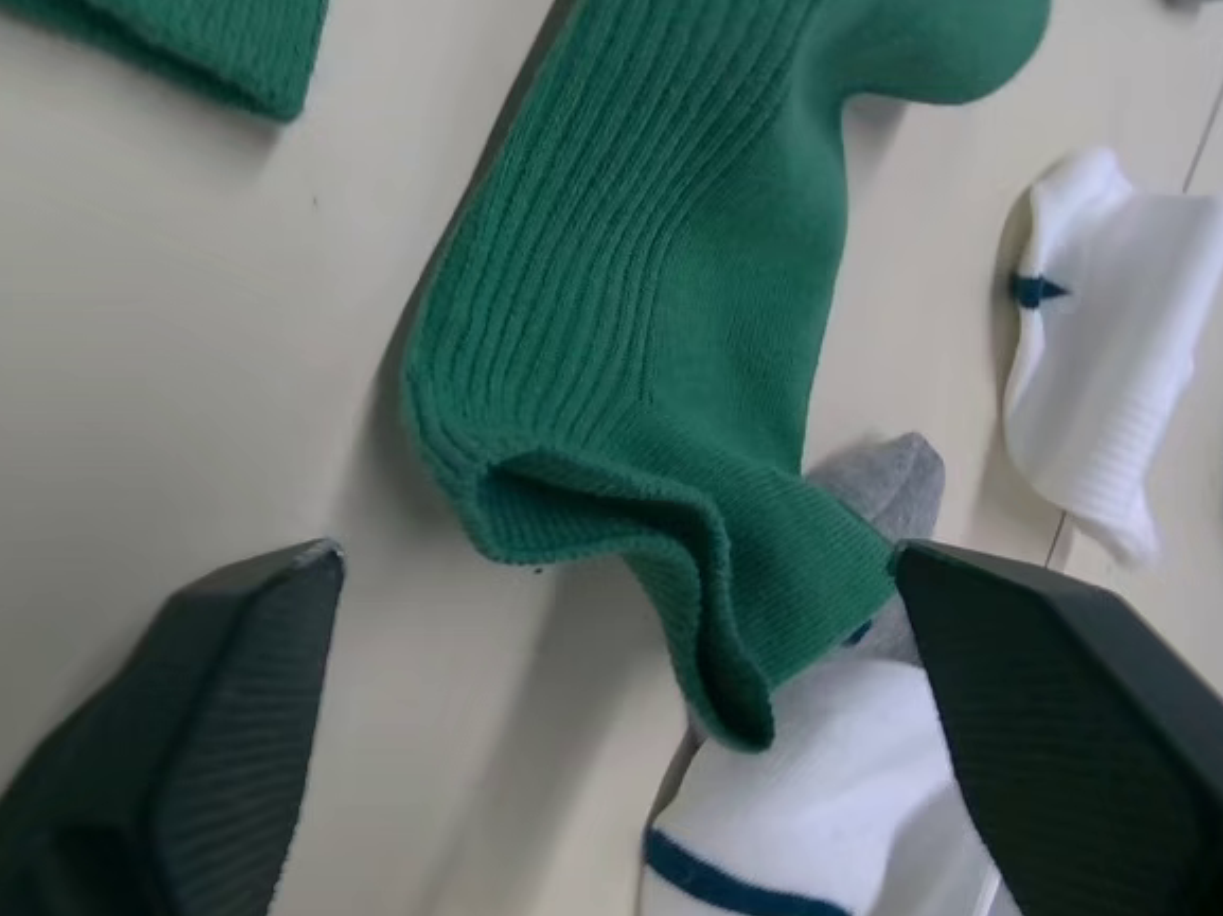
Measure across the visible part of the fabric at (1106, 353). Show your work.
Physical span ≈ 4.3 cm
Opposite edges: (1020, 332), (1189, 374)
Apparent span = √((1189 - 1020)² + (374 - 332)²) = 174 px
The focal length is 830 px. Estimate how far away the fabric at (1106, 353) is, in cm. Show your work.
Distance from the camera = focal length · physical span / apparent span = 830 · 4.3 / 174 = 20.5 cm
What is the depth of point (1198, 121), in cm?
30.4
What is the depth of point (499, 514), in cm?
10.8
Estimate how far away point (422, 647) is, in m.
0.11
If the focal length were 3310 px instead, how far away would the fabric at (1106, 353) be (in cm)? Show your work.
Distance from the camera = focal length · physical span / apparent span = 3310 · 4.3 / 174 = 81.8 cm
